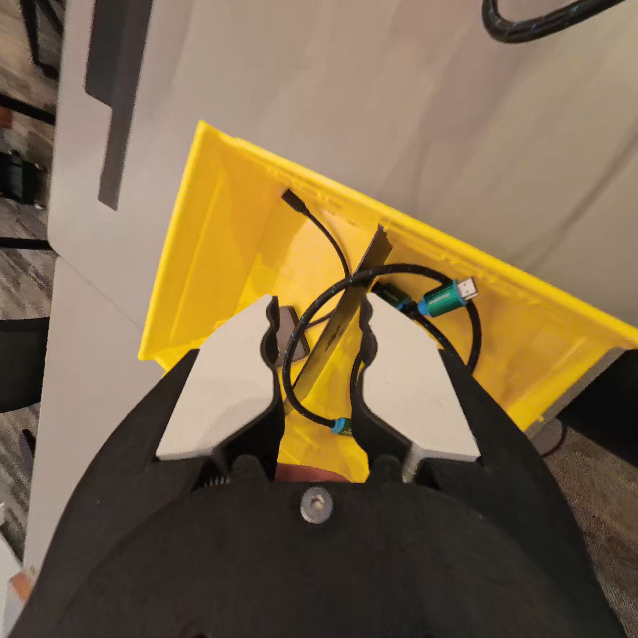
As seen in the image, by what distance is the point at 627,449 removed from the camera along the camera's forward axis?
0.277 meters

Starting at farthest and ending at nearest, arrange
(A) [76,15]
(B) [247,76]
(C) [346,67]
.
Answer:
(A) [76,15] → (B) [247,76] → (C) [346,67]

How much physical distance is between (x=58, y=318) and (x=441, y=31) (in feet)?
2.422

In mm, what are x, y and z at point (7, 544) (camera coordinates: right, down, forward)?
(-3754, 2720, 3229)

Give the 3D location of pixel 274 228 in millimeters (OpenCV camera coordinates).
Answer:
(-47, -96, 286)

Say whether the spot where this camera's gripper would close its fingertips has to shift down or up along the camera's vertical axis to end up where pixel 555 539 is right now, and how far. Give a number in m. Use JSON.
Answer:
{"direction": "down", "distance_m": 0.050}

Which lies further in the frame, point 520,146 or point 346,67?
point 346,67

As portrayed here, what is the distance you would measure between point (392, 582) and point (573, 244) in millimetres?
248

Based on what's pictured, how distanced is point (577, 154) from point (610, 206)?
0.042m

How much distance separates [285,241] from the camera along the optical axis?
0.931 feet

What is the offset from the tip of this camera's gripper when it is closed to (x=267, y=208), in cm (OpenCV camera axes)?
(-5.3, -10.3, 13.2)

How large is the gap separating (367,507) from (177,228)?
23.1 cm

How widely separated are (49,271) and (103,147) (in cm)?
215.1

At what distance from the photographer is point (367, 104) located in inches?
9.25

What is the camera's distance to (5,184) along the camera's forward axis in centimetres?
173.1

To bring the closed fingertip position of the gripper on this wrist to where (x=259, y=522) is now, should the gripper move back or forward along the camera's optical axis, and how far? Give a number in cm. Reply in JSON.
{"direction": "back", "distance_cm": 9.6}

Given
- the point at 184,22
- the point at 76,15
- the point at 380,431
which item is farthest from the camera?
the point at 76,15

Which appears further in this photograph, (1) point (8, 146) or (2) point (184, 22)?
(1) point (8, 146)

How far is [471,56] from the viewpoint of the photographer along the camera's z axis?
200mm

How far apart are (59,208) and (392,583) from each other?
26.42 inches

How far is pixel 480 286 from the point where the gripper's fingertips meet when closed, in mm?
144

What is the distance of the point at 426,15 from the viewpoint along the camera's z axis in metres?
0.208

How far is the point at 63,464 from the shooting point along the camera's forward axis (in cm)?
64.9

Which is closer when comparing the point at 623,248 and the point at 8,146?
the point at 623,248

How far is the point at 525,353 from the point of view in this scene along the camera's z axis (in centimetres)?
19.5

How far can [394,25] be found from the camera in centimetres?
21.7

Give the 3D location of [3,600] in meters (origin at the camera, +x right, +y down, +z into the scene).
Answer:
(-3.322, 2.968, 2.818)
